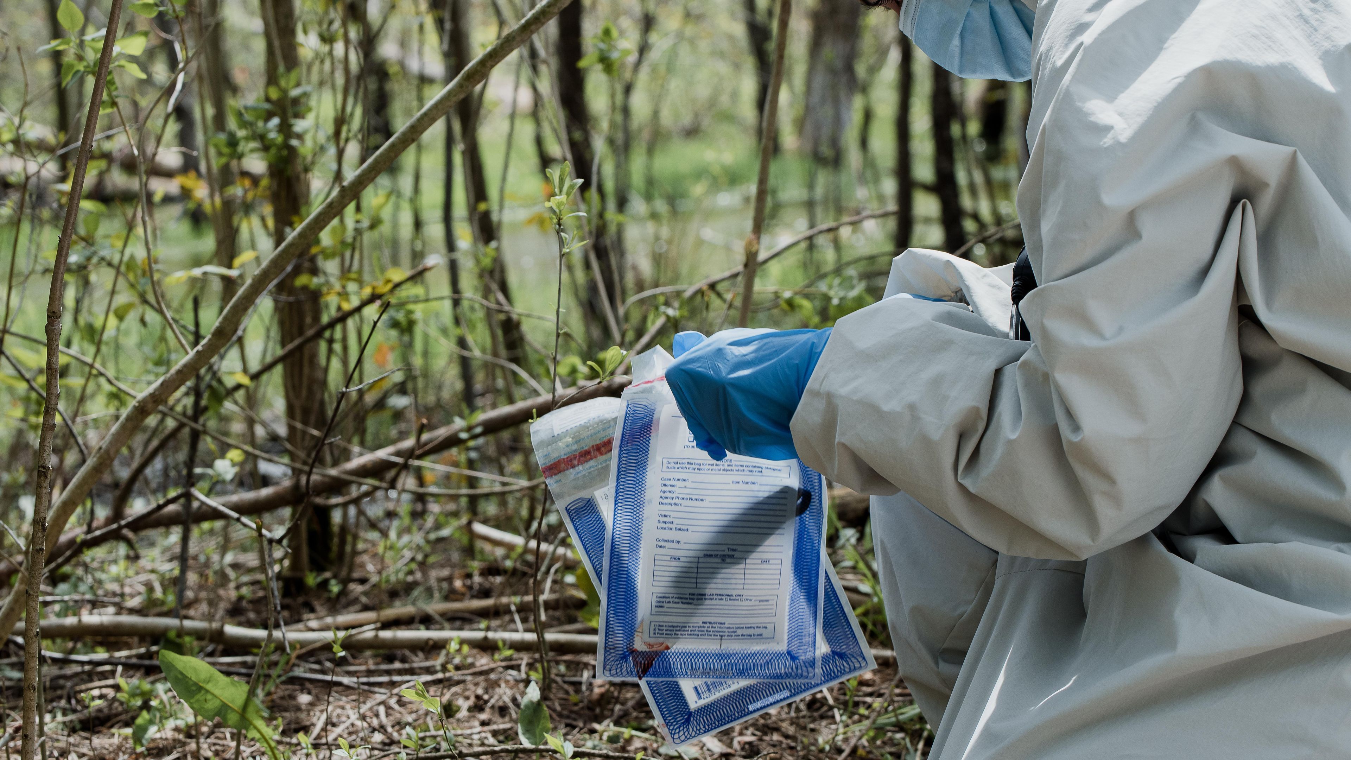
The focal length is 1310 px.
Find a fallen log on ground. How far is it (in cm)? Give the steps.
Position in the image: (312, 636)
Edges: (42, 622), (893, 656)
Size in the image = √((893 - 42)² + (656 - 622)²) = 852 px
Physical size ≈ 94.0 cm
Depth = focal length × physical size / size in the image = 1310 × 94.0 / 852 = 144.5 cm
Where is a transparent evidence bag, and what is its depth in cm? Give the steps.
Position in the image: (696, 561)
Edges: (585, 402), (793, 699)
Size in the image = √((793 - 585)² + (699 - 402)²) = 363 px
Physical size ≈ 31.3 cm
Depth = focal length × physical size / size in the image = 1310 × 31.3 / 363 = 113.0 cm
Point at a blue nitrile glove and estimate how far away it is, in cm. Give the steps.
Position in the image: (743, 387)
Edges: (681, 413), (830, 336)
Size in the image = √((830 - 681)² + (413 - 336)²) = 168 px
Physical size ≈ 13.5 cm
Depth = focal length × physical size / size in the image = 1310 × 13.5 / 168 = 105.3 cm
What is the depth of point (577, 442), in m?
1.107
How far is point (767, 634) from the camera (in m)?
1.142
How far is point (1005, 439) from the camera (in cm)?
88.9
